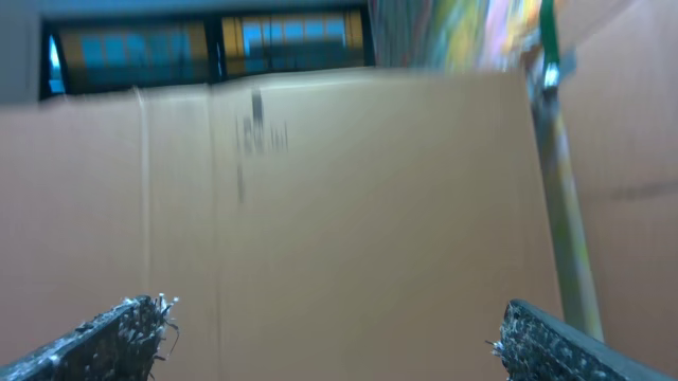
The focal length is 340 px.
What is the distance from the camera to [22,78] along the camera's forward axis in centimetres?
249.3

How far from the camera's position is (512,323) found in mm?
90

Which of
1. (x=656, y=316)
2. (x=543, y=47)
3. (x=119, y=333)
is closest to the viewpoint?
(x=119, y=333)

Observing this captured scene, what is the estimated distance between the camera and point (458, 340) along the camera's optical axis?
0.653 meters

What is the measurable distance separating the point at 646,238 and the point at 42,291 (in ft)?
3.532

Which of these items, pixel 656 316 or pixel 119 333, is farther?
pixel 656 316

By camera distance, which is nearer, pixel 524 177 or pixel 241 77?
pixel 524 177

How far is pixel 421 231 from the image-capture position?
682mm

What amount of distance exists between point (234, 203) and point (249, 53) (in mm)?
2401

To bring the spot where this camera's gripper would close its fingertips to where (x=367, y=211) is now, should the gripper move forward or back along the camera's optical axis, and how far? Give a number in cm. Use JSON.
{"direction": "forward", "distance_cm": 59.3}

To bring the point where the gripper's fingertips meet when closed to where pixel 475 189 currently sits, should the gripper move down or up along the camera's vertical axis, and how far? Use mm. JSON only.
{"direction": "up", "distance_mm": 33}

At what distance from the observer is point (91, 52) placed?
2716 millimetres

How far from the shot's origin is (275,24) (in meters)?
2.775

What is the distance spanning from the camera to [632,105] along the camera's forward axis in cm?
55.4

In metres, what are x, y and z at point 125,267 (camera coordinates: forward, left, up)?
(0.662, 0.408, -0.152)

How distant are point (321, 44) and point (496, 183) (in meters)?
2.415

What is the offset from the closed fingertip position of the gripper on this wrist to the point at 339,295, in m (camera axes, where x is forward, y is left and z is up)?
(0.568, -0.007, -0.171)

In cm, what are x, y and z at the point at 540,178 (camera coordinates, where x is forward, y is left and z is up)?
(69.8, -41.9, 2.2)

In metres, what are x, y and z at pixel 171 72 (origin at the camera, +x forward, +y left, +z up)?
(2.729, 1.316, 0.931)

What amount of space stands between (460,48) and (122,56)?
269.6 centimetres

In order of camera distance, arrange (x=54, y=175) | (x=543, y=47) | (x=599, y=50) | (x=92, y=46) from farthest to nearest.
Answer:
(x=92, y=46), (x=543, y=47), (x=54, y=175), (x=599, y=50)

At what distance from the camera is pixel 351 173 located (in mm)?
700

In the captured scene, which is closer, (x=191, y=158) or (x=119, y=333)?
(x=119, y=333)

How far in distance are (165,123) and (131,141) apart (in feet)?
0.254

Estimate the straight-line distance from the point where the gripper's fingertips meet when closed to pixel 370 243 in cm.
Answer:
59.2

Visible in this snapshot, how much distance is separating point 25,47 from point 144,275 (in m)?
2.964

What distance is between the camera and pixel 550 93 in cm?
74.2
